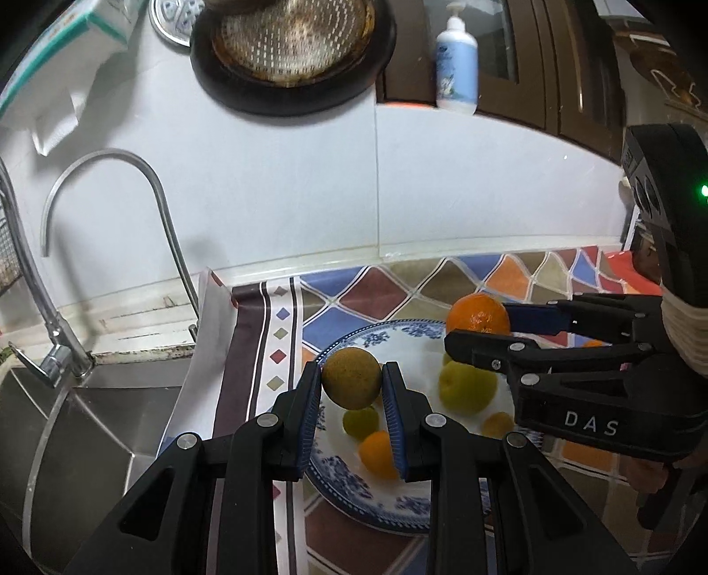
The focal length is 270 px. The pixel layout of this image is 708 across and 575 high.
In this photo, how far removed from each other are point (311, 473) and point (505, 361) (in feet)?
0.472

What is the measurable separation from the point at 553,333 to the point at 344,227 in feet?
0.884

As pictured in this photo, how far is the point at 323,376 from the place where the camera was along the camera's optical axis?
119mm

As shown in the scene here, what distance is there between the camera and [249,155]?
10.34 inches

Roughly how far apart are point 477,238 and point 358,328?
0.236 metres

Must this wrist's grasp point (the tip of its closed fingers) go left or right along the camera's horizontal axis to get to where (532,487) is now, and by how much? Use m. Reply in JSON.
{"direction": "right", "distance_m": 0.051}

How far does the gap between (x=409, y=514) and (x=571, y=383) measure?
13.5 centimetres

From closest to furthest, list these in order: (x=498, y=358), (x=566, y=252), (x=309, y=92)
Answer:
1. (x=498, y=358)
2. (x=309, y=92)
3. (x=566, y=252)

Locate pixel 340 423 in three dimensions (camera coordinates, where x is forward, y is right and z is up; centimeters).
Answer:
(20.2, -0.8, -9.9)

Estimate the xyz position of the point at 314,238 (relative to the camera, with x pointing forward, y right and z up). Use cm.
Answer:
(33.6, -4.6, 7.9)

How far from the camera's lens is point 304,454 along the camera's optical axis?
73 mm

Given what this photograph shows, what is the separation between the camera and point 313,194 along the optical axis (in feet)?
1.000

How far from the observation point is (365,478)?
0.161 m

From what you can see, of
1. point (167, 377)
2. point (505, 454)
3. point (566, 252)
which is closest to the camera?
point (505, 454)

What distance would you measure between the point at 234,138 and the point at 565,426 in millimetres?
351

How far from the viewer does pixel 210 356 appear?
24.3 cm

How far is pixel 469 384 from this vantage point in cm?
18.5

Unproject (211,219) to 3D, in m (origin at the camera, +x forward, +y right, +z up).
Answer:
(0.293, -0.171, 0.100)

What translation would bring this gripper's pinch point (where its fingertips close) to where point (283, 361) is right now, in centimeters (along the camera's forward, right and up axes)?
(14.2, -7.0, -2.9)

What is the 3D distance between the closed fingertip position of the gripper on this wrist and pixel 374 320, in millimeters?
194

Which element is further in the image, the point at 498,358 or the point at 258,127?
the point at 258,127

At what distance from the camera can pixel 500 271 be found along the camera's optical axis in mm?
367

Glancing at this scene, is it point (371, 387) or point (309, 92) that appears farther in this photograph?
point (309, 92)

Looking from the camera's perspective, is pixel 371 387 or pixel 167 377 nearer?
pixel 371 387

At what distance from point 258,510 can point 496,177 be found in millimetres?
431

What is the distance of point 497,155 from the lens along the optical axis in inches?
12.10

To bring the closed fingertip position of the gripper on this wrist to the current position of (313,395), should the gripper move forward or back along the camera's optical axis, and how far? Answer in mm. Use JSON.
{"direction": "back", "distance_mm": 30}
